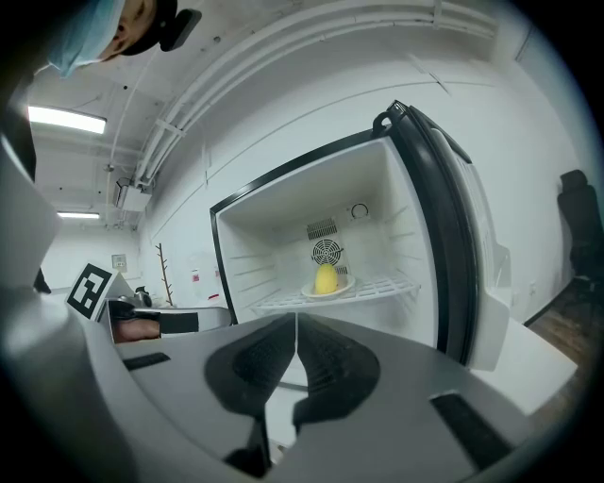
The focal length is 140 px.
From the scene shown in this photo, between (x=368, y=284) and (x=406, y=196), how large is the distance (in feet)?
0.634

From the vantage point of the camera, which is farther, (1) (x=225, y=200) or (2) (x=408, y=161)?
(1) (x=225, y=200)

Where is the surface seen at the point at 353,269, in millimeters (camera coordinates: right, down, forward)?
(155, 75, 387)

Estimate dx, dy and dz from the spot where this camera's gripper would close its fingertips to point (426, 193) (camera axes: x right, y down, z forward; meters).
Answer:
(0.166, -0.115, 0.032)

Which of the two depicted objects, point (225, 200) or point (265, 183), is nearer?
point (265, 183)

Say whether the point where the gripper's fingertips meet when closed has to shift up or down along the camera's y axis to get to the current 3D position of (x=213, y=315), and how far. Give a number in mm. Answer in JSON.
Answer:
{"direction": "down", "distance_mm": 21}

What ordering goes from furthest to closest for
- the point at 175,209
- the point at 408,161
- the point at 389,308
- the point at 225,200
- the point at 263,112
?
the point at 175,209 → the point at 263,112 → the point at 389,308 → the point at 225,200 → the point at 408,161

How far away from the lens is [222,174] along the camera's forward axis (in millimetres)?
1254

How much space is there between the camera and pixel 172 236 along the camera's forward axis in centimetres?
166.7

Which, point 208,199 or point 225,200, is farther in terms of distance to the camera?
point 208,199

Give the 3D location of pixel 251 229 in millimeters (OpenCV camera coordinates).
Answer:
(-137, -38, 401)

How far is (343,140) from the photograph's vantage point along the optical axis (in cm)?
19.1

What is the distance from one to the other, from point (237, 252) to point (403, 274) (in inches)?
15.20

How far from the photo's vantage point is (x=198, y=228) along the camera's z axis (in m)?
1.375

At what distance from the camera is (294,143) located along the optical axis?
0.945 metres

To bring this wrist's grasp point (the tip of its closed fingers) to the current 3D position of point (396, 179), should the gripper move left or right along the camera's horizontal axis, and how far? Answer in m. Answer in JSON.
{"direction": "right", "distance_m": 0.158}

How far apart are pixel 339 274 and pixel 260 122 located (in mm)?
1470

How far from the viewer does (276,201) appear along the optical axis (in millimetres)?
310

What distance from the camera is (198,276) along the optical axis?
1.120 meters

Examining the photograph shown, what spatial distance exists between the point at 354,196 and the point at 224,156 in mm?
1502

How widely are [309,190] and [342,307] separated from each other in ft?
1.119

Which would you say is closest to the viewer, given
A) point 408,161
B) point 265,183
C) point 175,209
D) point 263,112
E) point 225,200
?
point 408,161

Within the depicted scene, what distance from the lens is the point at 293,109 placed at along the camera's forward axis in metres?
0.951

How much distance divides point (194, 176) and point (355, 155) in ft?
6.505

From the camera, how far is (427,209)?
14.5 cm

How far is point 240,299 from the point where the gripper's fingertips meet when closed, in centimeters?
25.0

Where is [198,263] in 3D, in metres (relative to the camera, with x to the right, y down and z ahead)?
(-0.930, 0.194, 1.159)
